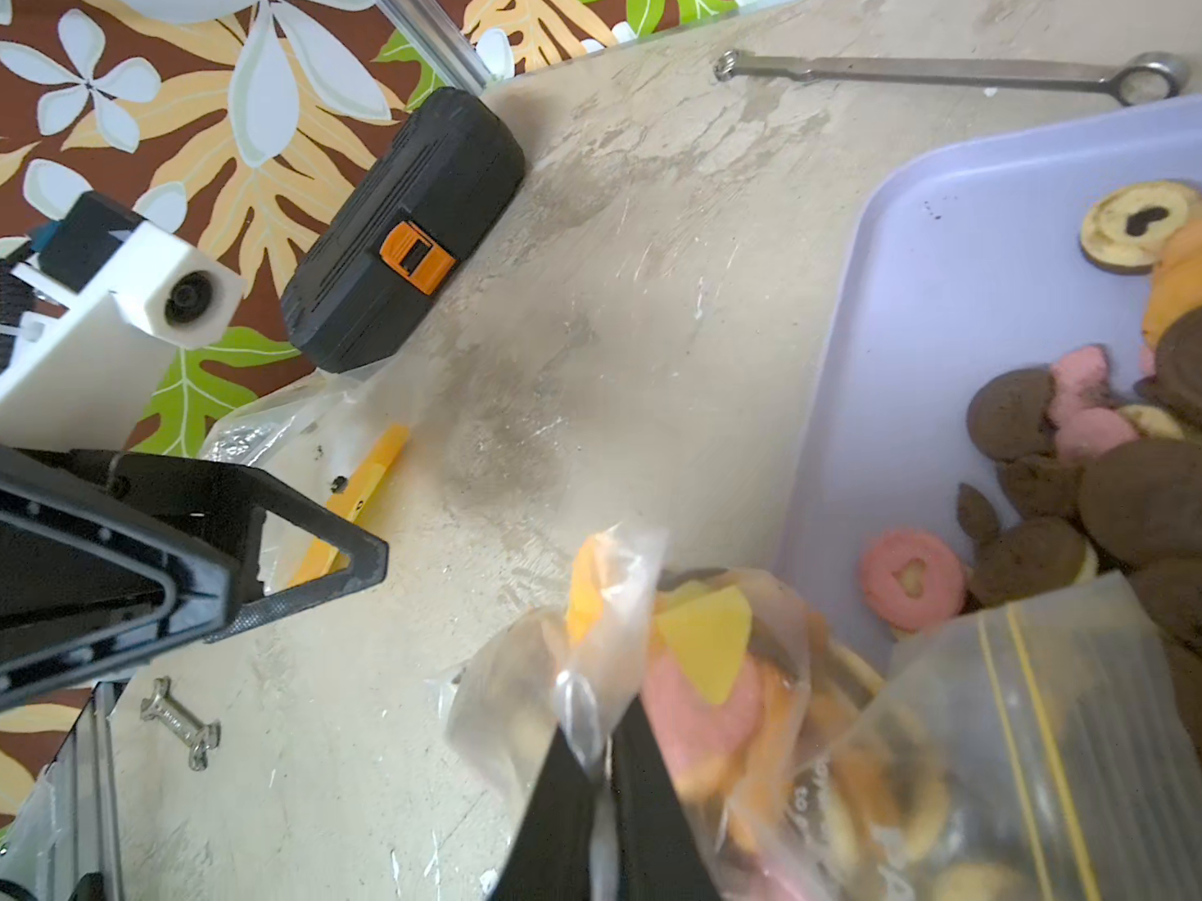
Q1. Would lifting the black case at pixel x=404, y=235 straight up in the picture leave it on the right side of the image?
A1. No.

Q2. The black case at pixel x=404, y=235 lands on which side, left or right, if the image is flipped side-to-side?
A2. Right.

